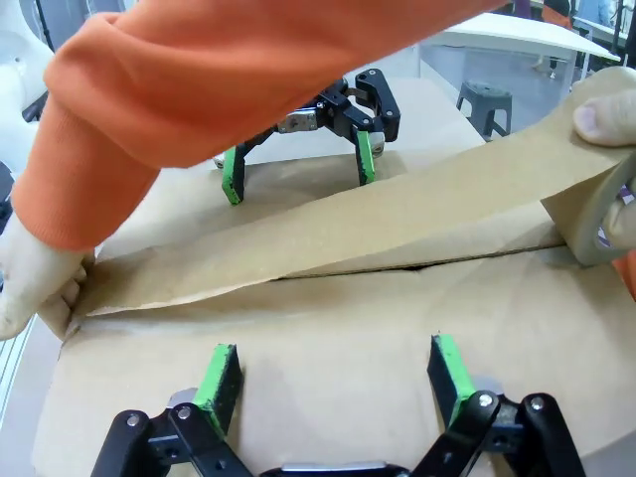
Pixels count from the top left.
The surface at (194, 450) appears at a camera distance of 3.3 inches.
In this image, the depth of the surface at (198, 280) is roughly 7.7 inches.
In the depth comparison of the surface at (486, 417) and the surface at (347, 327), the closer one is the surface at (486, 417).
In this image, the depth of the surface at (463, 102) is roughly 79.0 inches.
